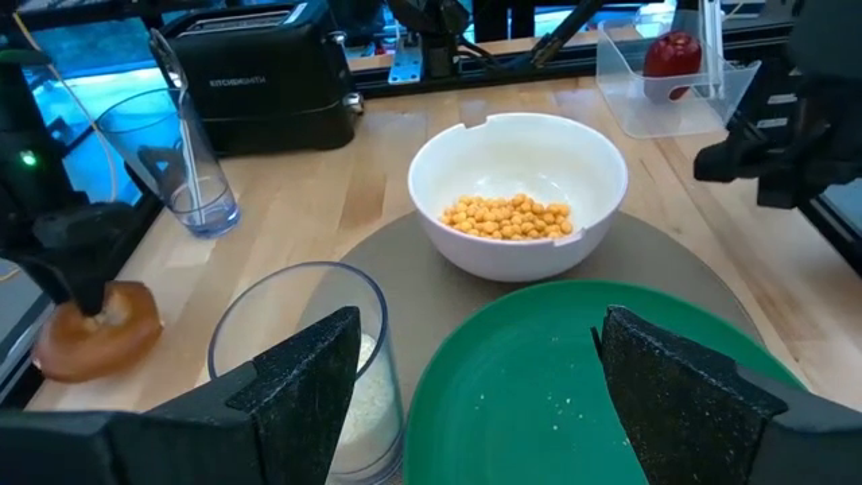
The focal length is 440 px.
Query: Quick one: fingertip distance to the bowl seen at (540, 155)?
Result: I estimate 35.7 centimeters.
